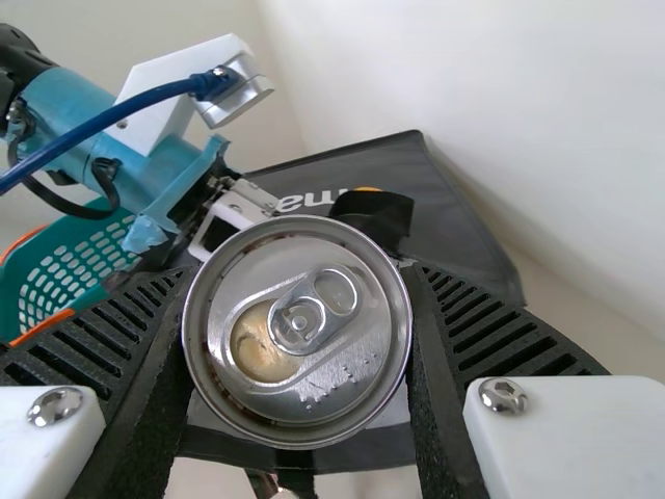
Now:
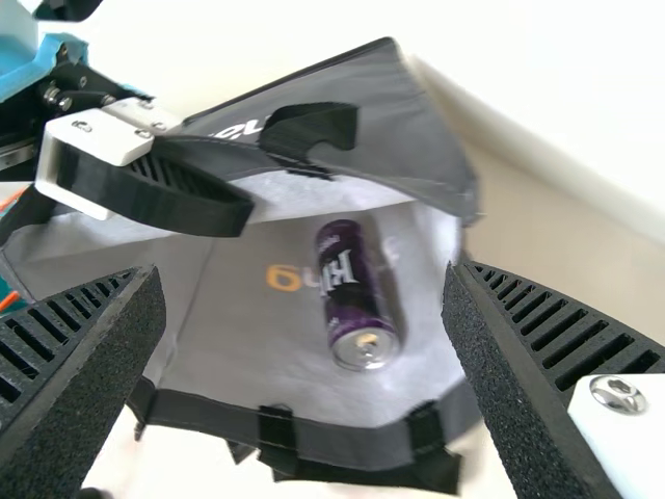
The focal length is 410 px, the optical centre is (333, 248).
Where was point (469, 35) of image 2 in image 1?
[486, 140]
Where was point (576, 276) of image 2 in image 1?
hidden
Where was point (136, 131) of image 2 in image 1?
[262, 211]
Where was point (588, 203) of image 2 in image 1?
[577, 284]
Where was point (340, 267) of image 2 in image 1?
hidden
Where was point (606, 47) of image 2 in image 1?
[599, 169]
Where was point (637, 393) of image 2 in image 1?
on the gripper
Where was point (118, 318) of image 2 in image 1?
on the gripper
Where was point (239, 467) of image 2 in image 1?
out of view
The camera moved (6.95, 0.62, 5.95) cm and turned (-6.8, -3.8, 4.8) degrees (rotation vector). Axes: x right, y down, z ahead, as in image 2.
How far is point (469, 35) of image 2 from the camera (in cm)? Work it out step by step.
Same point in image 1: (486, 140)
Lens distortion: small
Corrected for the turn = (486, 140) rotated by (6.8, 3.8, -4.8) degrees = (513, 67)
Parallax in x = 513 − 469 = 44 px
Pixels from centre = 513 − 333 = 180 px
Depth = (focal length × move right − pixels from centre × move ahead) ÷ parallax = (410 × 6.95 − 180 × 5.95) ÷ 44 = (2849.5 − 1071) ÷ 44 = 1778.5 ÷ 44 = 40.4 cm
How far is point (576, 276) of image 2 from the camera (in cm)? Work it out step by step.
Same point in image 1: hidden, so can't triangulate
Depth by eye ≈ 38.3 cm
